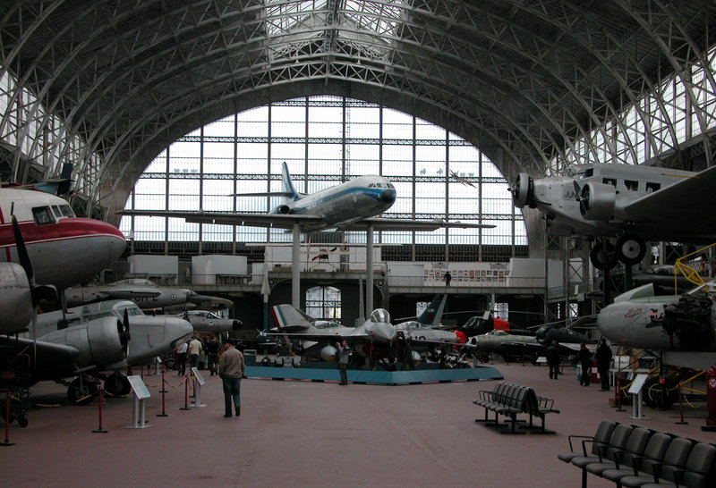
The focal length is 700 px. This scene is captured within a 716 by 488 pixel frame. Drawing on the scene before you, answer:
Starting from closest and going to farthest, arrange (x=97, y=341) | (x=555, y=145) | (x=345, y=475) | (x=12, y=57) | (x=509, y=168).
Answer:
(x=345, y=475) → (x=97, y=341) → (x=12, y=57) → (x=555, y=145) → (x=509, y=168)

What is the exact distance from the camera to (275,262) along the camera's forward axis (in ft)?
197

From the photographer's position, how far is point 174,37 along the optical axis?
45.5m

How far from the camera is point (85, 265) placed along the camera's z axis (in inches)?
683

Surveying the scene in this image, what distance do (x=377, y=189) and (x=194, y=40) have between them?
18516mm

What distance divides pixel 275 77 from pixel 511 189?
40.8 meters

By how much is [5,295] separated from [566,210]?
19.5 m

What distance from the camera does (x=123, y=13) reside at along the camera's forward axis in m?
38.0

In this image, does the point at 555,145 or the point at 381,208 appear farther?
the point at 555,145

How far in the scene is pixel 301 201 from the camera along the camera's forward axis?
139 ft

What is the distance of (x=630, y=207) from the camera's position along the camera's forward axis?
23484 mm

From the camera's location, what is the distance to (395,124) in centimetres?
6538

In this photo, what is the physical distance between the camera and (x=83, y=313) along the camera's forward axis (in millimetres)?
19047

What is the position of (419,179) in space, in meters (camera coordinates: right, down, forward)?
(5.70, -6.03, 65.00)

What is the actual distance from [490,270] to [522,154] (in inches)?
439

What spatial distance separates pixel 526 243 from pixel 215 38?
34.2m

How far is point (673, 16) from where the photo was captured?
111ft

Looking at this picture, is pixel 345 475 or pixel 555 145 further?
pixel 555 145

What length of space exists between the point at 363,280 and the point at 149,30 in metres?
26.9

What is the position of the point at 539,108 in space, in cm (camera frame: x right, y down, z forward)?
(1351, -1010, 5212)

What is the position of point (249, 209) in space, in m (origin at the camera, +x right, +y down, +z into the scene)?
(-9.97, -3.16, 64.12)

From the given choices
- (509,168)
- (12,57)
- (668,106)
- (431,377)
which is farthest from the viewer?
(509,168)

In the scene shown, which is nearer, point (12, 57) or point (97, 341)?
point (97, 341)
